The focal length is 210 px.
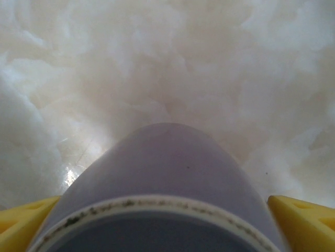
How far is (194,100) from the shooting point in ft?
0.41

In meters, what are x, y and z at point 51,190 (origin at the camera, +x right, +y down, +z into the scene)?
(-0.078, 0.041, 0.137)

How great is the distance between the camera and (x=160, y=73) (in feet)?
0.41

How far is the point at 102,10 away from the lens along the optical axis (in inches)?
4.77

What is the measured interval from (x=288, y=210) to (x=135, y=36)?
11.7cm

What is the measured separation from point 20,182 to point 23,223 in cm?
8.8

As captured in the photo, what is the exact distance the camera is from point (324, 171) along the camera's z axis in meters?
0.13

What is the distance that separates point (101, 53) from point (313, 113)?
133 mm

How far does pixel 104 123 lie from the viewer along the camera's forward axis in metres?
0.13

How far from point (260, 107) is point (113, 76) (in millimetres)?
91

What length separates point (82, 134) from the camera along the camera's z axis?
13.1 centimetres

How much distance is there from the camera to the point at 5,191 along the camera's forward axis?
139mm

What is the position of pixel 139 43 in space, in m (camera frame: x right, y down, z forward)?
(-0.017, -0.050, 0.123)

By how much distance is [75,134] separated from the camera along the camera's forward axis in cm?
13.1
